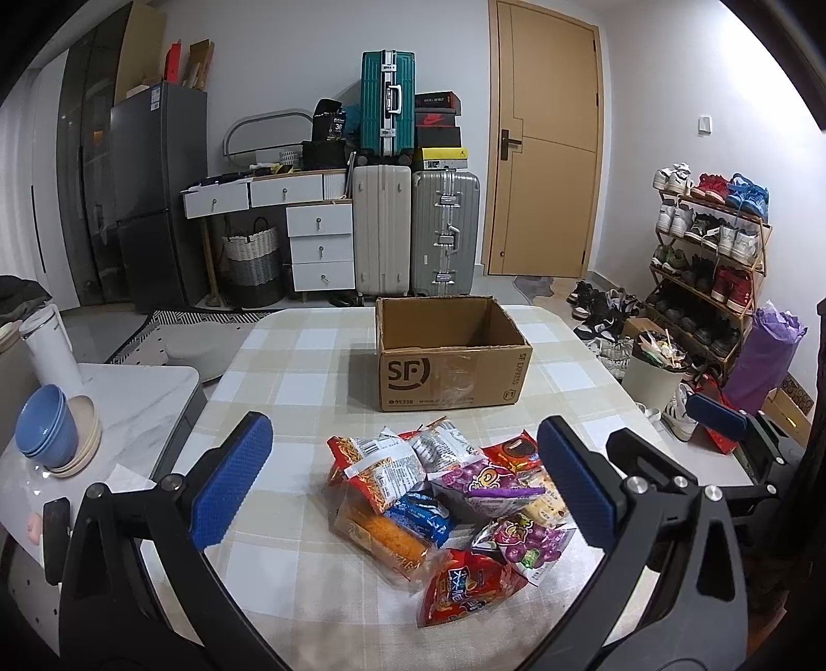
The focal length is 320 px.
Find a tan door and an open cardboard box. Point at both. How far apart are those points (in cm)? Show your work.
Tan door: pixel (547, 144), depth: about 211.1 cm
Open cardboard box: pixel (449, 356), depth: about 36.4 cm
Difference in the image plane: about 186.9 cm
Depth difference = 211.1 - 36.4 = 174.7 cm
Total distance = sqrt(difference in the image plane^2 + depth difference^2) = sqrt(186.9^2 + 174.7^2) = 255.8 cm
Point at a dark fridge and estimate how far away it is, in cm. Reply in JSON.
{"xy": [155, 191], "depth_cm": 141.0}
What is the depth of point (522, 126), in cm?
203.3
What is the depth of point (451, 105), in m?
1.636
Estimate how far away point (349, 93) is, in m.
1.712
